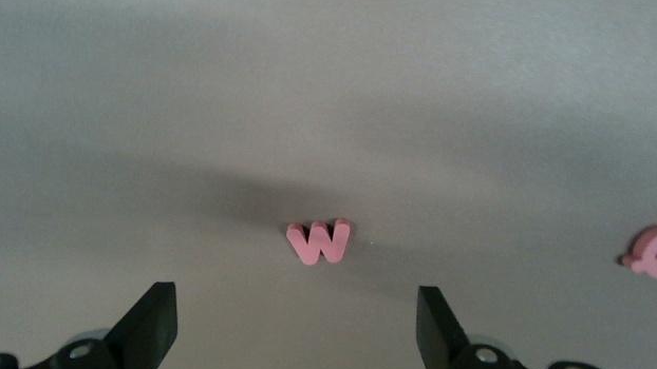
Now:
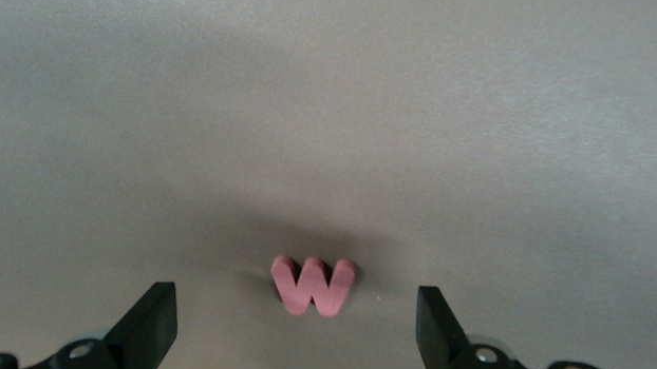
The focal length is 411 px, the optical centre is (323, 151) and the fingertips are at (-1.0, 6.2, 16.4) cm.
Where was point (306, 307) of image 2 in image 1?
[317, 258]
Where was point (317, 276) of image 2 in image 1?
[322, 235]
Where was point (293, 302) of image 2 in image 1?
[306, 255]
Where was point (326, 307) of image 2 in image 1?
[333, 256]
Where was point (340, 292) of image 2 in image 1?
[343, 243]
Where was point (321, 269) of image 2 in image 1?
[325, 229]
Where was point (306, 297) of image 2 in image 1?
[316, 251]
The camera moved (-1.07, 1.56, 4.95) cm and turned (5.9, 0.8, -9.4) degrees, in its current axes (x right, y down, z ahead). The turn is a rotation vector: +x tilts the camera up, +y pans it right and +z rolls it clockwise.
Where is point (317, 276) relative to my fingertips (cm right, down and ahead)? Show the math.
Match in image 1: (322, 235)
Lens distortion: small
Corrected for the turn = (322, 235) rotated by (-5.9, -0.8, 9.4) degrees = (299, 278)
Shift in x = 299 - 317 = -18 px
Pixels from centre = 299 - 323 = -24 px
Depth = (focal length * move right - pixels from centre * move ahead) / shift = (411 * (-1.07) - (-24) * 4.95) / (-18) = (-439.77 - (-118.8)) / (-18) = -320.97 / (-18) = 17.8 cm
Right of the camera = (x - centre x) * depth / focal length = (317 - 323) * 17.8 / 411 = -0.3 cm
Down from the camera = (y - centre y) * depth / focal length = (276 - 151) * 17.8 / 411 = 5.4 cm
From the fingertips = (right, down, depth) - fingertips = (-0.3, 5.4, 17.8) - (-1.0, 6.2, 16.4) = (0.7, -0.8, 1.4) cm
Between the fingers? maybe
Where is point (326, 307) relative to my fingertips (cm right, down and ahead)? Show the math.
Match in image 1: (333, 256)
Lens distortion: small
Corrected for the turn = (333, 256) rotated by (-5.9, -0.8, 9.4) degrees = (306, 302)
Shift in x = 306 - 326 = -20 px
Pixels from centre = 306 - 323 = -17 px
Depth = (focal length * move right - pixels from centre * move ahead) / shift = (411 * (-1.07) - (-17) * 4.95) / (-20) = (-439.77 - (-84.15)) / (-20) = -355.62 / (-20) = 17.8 cm
Right of the camera = (x - centre x) * depth / focal length = (326 - 323) * 17.8 / 411 = 0.1 cm
Down from the camera = (y - centre y) * depth / focal length = (307 - 151) * 17.8 / 411 = 6.8 cm
From the fingertips = (right, down, depth) - fingertips = (0.1, 6.8, 17.8) - (-1.0, 6.2, 16.4) = (1.1, 0.6, 1.4) cm
Between the fingers? maybe
